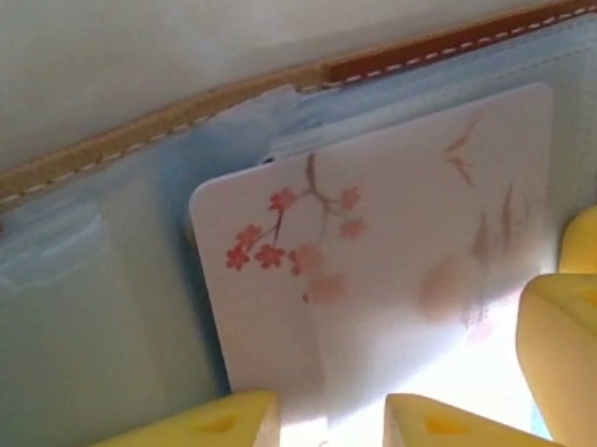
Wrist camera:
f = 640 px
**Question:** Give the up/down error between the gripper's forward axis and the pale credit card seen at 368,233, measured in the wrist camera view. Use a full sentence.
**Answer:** To line the gripper up with the pale credit card seen at 368,233 in its own frame, it must move 2.8 centimeters up.

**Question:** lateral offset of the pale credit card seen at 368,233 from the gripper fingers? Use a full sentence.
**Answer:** The left-right offset of the pale credit card seen at 368,233 with respect to the end effector is 0.5 centimeters to the right.

